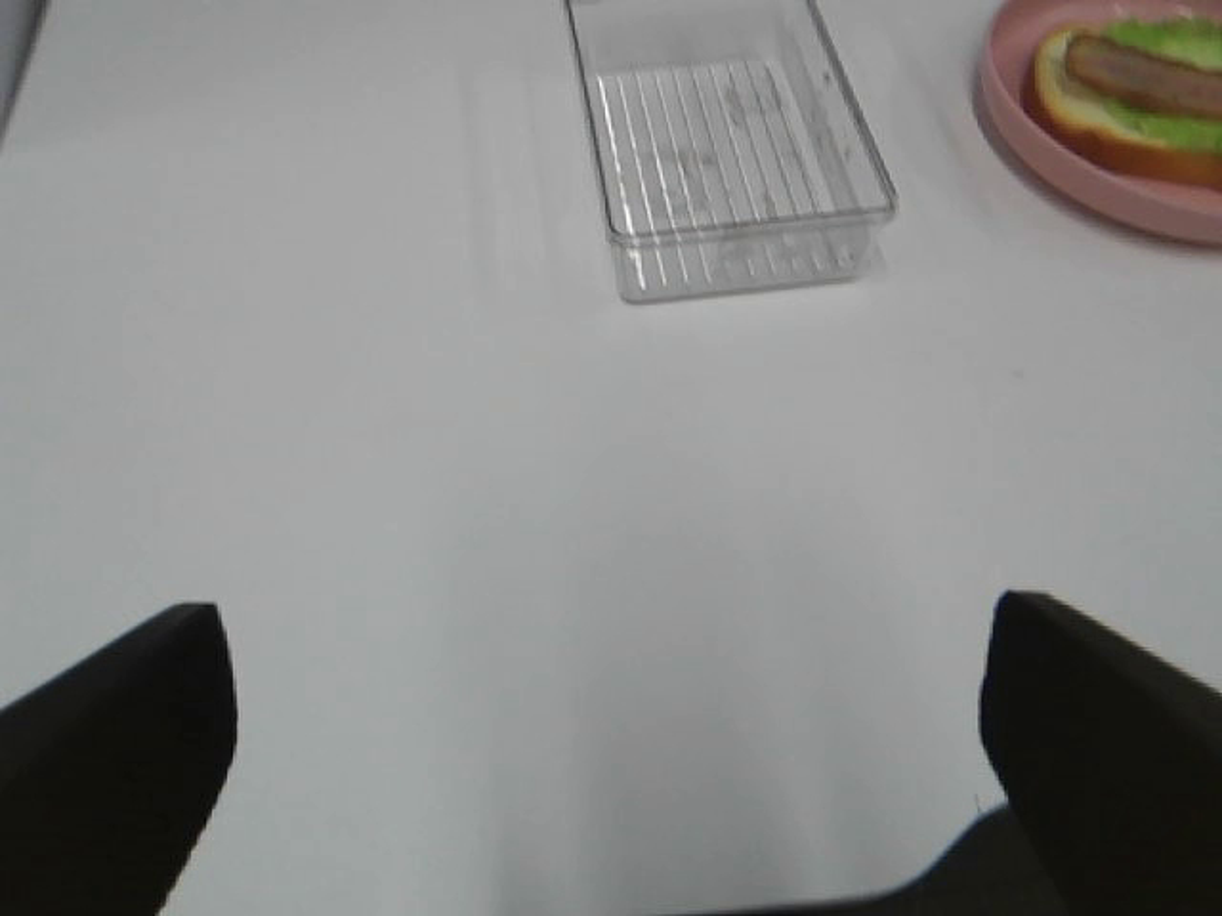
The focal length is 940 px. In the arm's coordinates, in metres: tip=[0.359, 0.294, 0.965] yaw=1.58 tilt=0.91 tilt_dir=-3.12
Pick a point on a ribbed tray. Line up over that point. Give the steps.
Ribbed tray: pixel (736, 145)
Spot straight below the gripper: (604, 865)
Offset right in the image ≈ 0.070 m
Offset up in the image ≈ 0.360 m
Image right, in the arm's axes = (cos(yaw), sin(yaw)) = (cos(1.58), sin(1.58)) = (-0.009, 1.000)
Image up, in the arm's axes = (-sin(yaw), cos(yaw)) = (-1.000, -0.009)
Move = offset right × image right + offset up × image up = 0.070 × (-0.009, 1.000) + 0.360 × (-1.000, -0.009) = (-0.361, 0.067) m
Target = tip + move = (0.359, 0.294) + (-0.361, 0.067) = (-0.002, 0.361) m
Length of the move = √((-0.361)² + 0.067²) = 0.367 m
Lined up before the move (within 0.02 m)? 0.367 ≥ 0.02, so no
